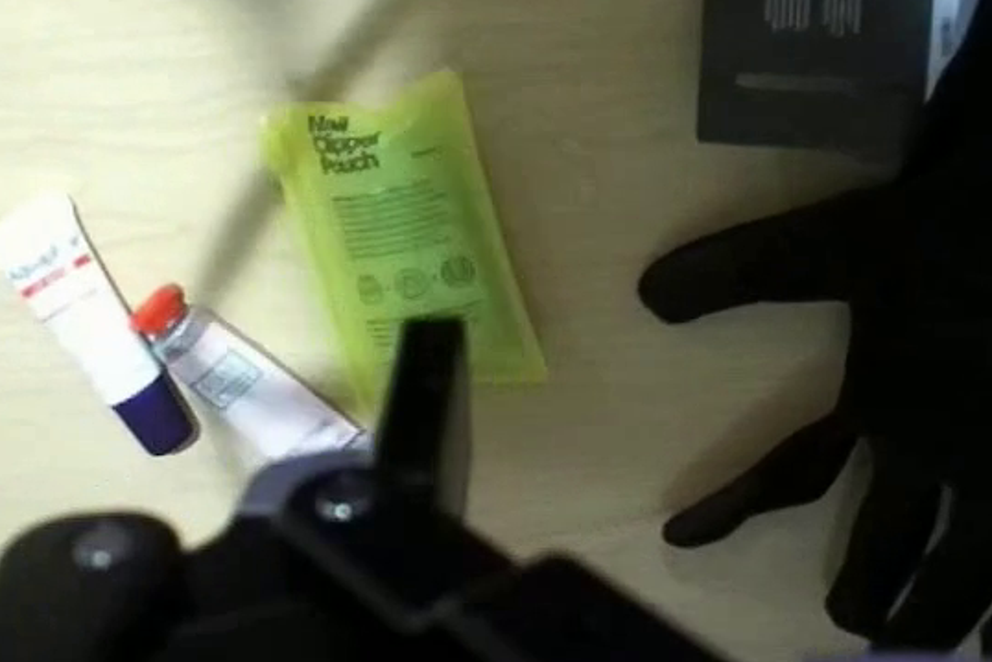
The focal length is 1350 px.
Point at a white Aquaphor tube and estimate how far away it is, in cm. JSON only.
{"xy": [35, 246], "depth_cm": 40.1}
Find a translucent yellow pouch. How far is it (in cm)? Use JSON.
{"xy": [380, 166], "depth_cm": 38.1}
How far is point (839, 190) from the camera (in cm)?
40.0
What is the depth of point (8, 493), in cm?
43.2
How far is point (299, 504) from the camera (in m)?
0.114
